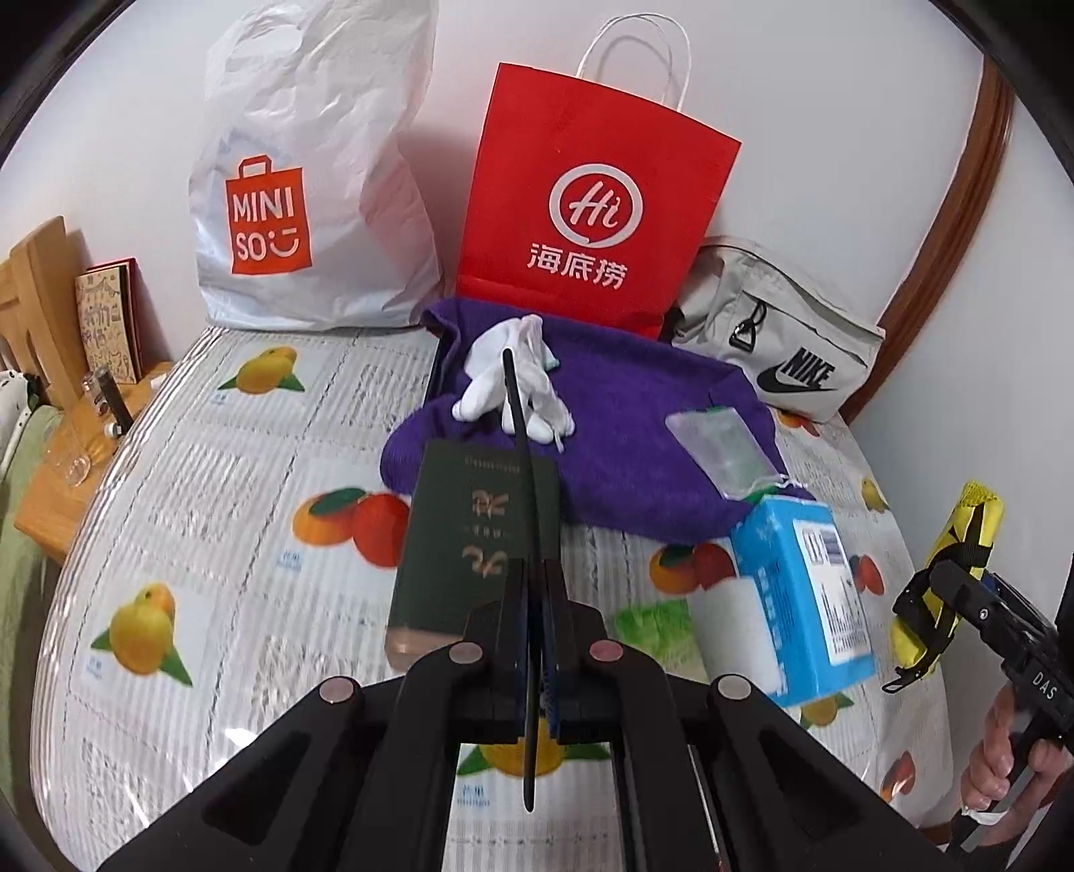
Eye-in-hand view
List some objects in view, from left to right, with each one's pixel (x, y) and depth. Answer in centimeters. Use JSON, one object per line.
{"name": "dark green book", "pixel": [466, 520], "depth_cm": 20.0}
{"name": "white glove", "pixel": [548, 420], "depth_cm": 32.2}
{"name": "red paper bag", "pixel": [589, 201], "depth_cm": 31.4}
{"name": "purple towel", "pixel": [621, 467], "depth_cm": 33.1}
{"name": "green packet", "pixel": [663, 630], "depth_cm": 22.1}
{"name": "clear plastic pouch", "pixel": [717, 439], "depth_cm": 37.0}
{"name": "white paper roll", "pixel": [732, 633], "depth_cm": 21.6}
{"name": "blue box", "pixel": [792, 549], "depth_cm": 24.9}
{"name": "white Nike bag", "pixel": [802, 352], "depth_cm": 41.1}

